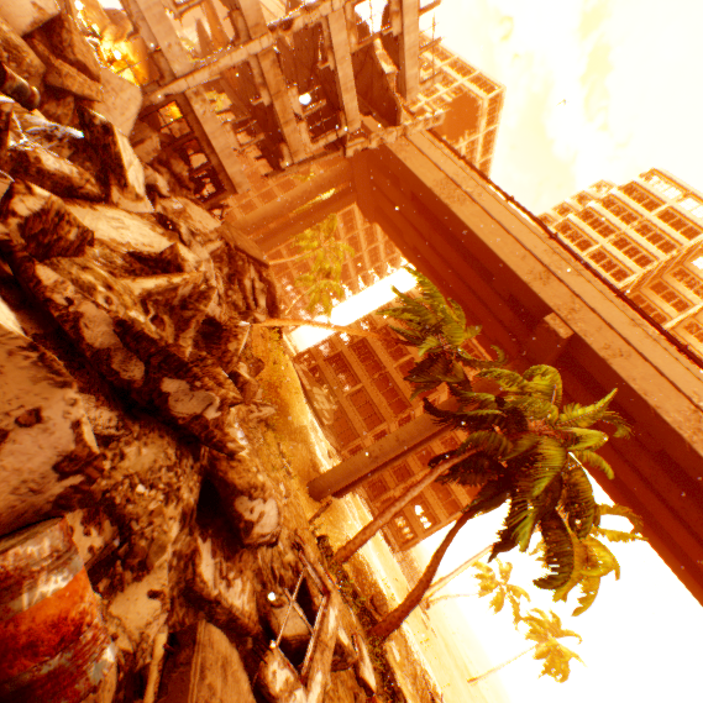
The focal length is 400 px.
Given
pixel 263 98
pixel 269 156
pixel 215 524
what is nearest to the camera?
pixel 215 524

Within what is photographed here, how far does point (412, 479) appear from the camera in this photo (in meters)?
41.4

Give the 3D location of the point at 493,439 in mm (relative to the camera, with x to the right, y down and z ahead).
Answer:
(5297, 3305, 14991)

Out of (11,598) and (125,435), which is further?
(125,435)

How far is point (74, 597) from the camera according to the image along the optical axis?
6.75 feet

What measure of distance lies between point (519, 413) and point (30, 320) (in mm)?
16608

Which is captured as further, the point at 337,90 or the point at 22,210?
the point at 337,90

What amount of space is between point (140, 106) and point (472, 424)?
56.7ft

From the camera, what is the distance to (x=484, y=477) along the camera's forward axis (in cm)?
1806

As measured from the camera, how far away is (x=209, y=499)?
5157mm

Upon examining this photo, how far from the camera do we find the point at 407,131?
69.0 feet

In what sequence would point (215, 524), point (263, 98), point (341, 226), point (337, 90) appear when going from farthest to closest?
point (341, 226), point (337, 90), point (263, 98), point (215, 524)

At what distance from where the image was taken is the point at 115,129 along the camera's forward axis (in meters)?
7.20

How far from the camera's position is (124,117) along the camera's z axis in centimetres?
1222

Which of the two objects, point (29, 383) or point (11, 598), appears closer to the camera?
point (11, 598)

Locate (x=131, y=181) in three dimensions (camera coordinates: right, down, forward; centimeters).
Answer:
(-445, -343, 787)

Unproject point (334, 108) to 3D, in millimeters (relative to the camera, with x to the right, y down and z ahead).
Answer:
(-878, -11784, 19331)

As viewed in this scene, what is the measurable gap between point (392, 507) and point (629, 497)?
2213 cm

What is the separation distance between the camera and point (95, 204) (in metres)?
6.49

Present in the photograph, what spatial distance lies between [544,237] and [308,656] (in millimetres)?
25603

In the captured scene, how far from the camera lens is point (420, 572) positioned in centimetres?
5757

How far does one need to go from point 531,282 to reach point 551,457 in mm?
13218

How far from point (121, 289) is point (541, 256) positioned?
81.3 ft
